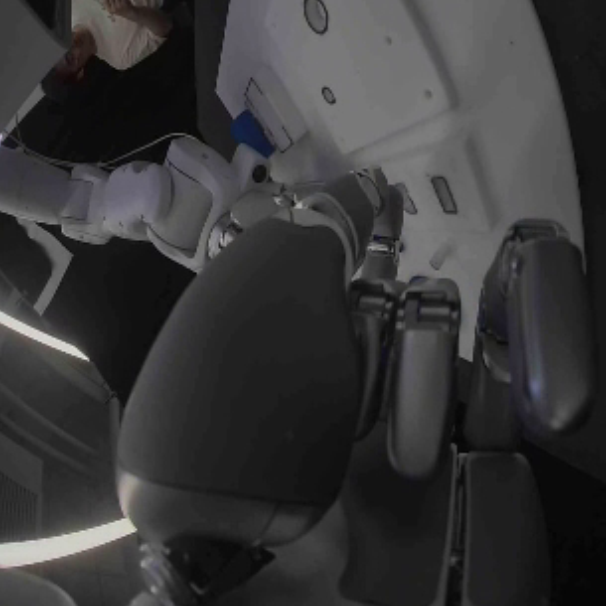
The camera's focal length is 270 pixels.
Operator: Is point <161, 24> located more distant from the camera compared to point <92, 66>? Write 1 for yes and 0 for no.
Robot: 0
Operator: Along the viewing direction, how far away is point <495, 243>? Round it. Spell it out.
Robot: fourteen centimetres
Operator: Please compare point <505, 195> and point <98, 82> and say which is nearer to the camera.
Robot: point <505, 195>
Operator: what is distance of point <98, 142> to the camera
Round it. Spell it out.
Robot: one hundred four centimetres
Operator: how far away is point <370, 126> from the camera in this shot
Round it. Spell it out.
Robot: sixteen centimetres
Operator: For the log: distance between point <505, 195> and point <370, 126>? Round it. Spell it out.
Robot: nine centimetres
